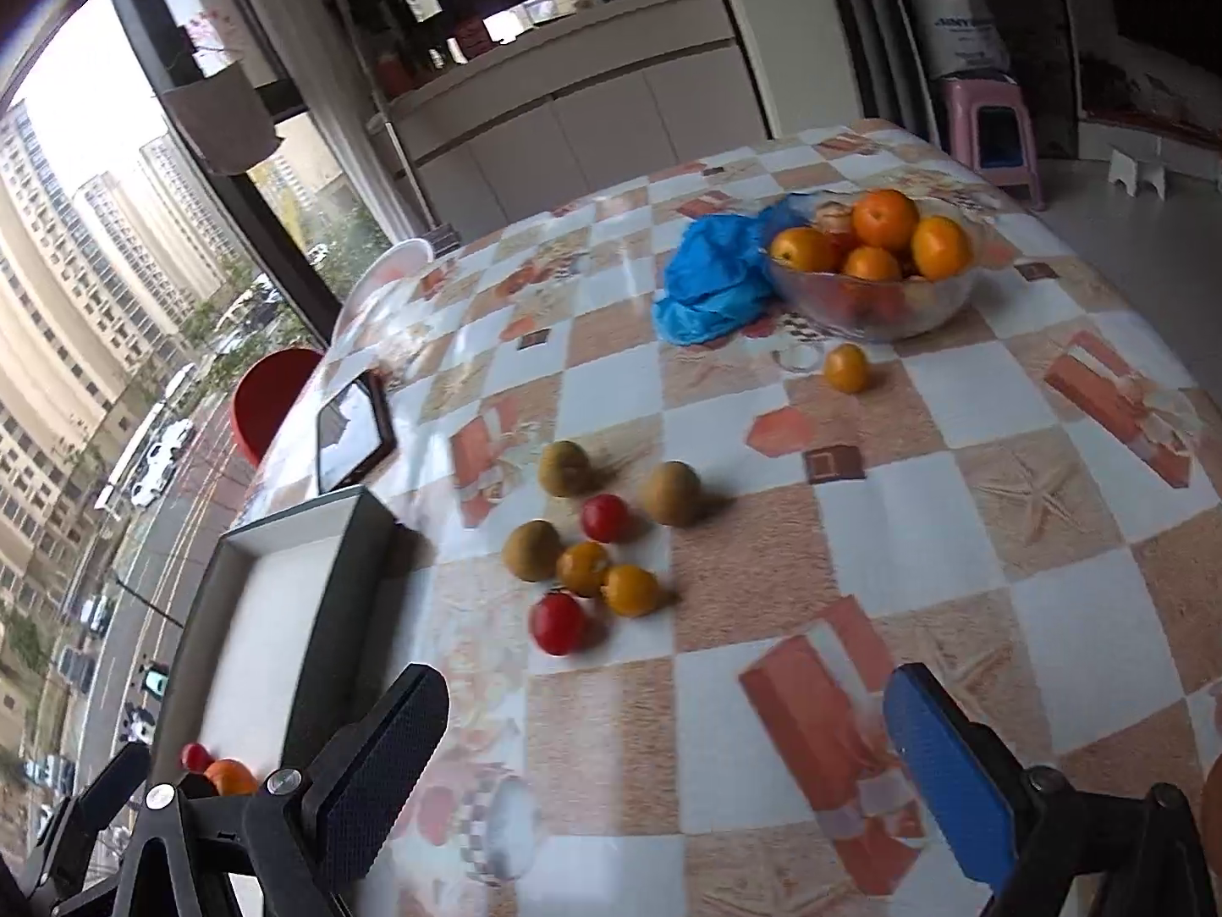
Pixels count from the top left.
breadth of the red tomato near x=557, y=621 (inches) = 1
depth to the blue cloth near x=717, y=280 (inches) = 11
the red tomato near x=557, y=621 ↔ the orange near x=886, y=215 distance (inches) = 10
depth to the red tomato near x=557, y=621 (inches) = 8
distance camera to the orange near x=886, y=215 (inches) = 9
